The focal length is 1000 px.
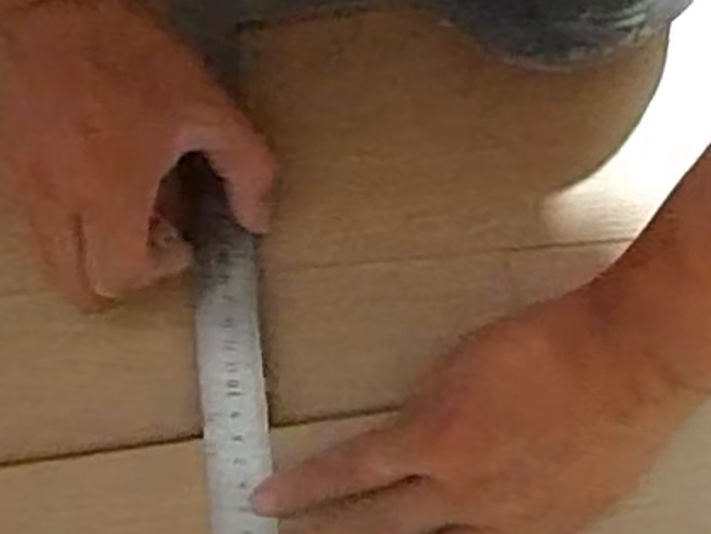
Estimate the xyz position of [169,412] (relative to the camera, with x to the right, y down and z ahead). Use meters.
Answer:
(-0.080, 0.063, 0.443)

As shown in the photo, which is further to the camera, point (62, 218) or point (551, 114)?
point (551, 114)

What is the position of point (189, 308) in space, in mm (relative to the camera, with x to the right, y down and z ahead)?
(-73, 19, 455)

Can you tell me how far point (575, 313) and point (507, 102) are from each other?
0.14 m

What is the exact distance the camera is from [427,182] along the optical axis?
47.0 centimetres

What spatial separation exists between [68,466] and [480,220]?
0.21 metres

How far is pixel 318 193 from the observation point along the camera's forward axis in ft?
1.56

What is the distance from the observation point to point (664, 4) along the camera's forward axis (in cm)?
39.7

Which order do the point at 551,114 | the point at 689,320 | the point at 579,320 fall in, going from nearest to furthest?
the point at 689,320 < the point at 579,320 < the point at 551,114

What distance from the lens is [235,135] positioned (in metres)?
0.43

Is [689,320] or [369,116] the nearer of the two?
[689,320]

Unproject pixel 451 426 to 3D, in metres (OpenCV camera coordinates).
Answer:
(0.037, 0.061, 0.377)

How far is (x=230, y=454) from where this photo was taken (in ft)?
1.41

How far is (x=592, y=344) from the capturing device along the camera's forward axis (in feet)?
1.17

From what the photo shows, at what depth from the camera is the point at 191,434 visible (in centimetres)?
43.8

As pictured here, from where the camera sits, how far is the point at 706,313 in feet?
1.05

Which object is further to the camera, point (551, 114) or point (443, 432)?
point (551, 114)

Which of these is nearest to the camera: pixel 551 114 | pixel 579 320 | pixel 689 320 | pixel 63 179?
pixel 689 320

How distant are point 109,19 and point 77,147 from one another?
0.170ft

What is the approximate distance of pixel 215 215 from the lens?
18.16 inches

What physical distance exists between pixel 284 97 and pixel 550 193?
5.29 inches

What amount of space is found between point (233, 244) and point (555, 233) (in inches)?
5.70

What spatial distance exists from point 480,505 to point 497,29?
194 mm
